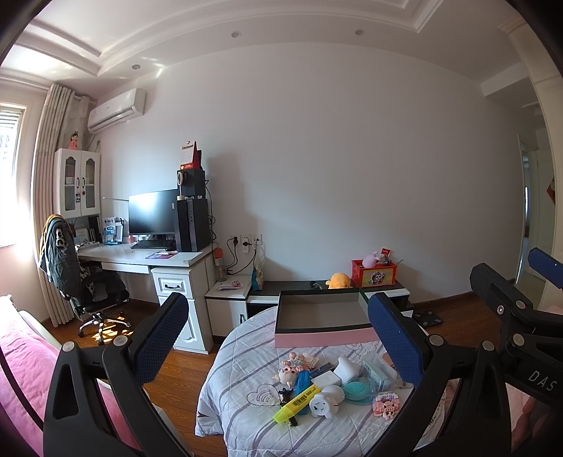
I want to know how far point (239, 295) is from the camera.
approx. 4.7 feet

how far apart point (239, 295) and point (455, 302)
approx. 7.3 feet

How far into the scene is point (335, 230), counting from the camera?
approx. 5.5 feet

Tell me the distance between the camera and point (280, 176).
approx. 5.5 feet

Estimate the true distance between point (125, 308) and point (351, 403).
approx. 7.9 feet

From the camera's point of view, is point (351, 403) more than 0.5 feet away? Return a boolean.
true

